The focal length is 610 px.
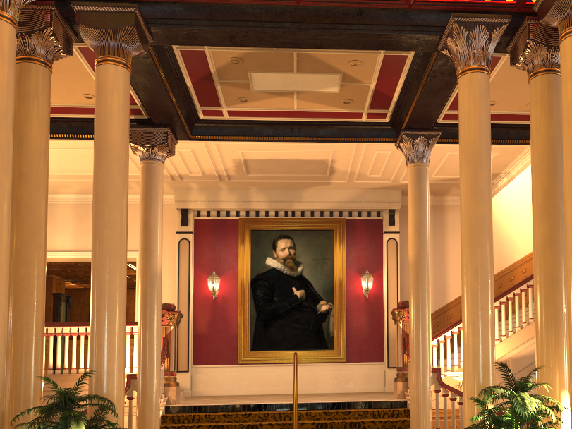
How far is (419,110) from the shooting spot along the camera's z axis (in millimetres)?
9381

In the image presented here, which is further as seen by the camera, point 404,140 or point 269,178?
point 269,178

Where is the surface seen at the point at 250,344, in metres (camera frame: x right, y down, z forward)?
(-0.83, 3.02, 14.21)

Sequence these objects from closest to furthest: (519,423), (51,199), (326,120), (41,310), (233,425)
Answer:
(519,423)
(41,310)
(233,425)
(326,120)
(51,199)

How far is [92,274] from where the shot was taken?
21.5 feet

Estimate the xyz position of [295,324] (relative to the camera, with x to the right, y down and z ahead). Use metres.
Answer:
(0.24, 2.58, 14.31)

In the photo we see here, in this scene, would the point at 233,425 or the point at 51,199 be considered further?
the point at 51,199

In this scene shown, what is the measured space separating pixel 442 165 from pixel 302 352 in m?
5.23

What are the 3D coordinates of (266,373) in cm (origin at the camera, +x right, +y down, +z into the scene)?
(-45, 368, 1403)

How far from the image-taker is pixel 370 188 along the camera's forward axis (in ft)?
48.0

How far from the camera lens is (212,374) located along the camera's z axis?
14069 mm

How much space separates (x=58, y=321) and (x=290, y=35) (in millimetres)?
12377

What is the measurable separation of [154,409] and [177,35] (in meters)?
5.25

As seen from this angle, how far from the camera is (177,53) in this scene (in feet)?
28.1

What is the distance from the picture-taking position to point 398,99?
9725mm

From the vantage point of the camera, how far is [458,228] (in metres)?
15.1

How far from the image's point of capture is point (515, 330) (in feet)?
35.2

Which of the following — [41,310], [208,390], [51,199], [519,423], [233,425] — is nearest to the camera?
[519,423]

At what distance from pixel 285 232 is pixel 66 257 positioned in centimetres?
513

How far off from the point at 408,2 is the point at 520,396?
454cm

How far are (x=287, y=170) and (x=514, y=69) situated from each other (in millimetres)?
5756

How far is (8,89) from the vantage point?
20.4 ft

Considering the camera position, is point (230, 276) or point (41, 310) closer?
point (41, 310)
